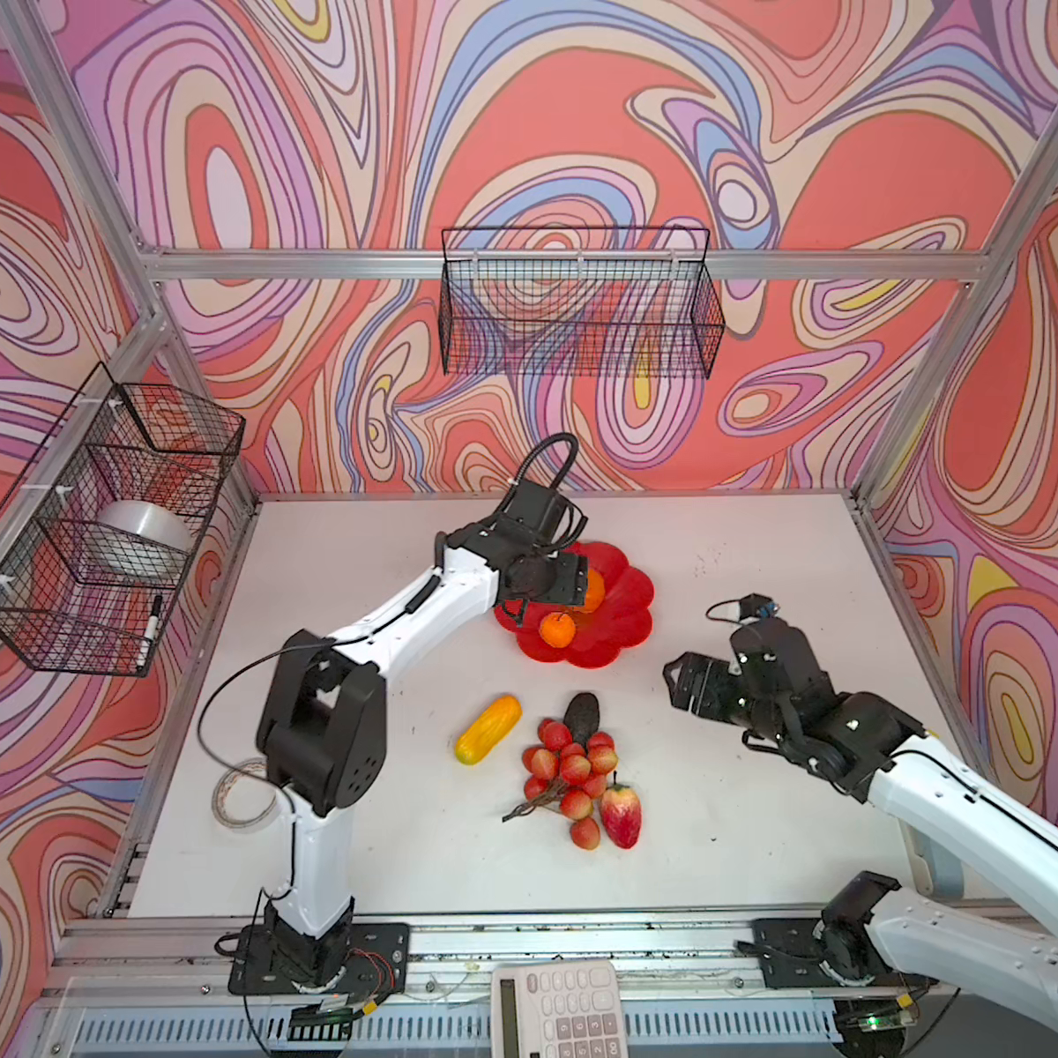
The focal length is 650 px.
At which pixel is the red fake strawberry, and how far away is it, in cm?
(621, 808), 82.0 cm
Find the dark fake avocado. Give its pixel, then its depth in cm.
(582, 715), 90.6 cm
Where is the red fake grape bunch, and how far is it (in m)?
(563, 774), 0.811 m
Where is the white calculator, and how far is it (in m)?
(533, 1004), 0.697 m
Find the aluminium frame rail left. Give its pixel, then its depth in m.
(15, 520), 0.687 m
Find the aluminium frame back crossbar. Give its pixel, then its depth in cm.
(152, 264), 90.7 cm
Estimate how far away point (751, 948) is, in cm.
75.3
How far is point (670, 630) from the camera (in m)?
1.015
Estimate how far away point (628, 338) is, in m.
1.045
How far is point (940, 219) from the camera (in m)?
0.903
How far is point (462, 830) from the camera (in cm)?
84.8
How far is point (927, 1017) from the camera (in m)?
0.703
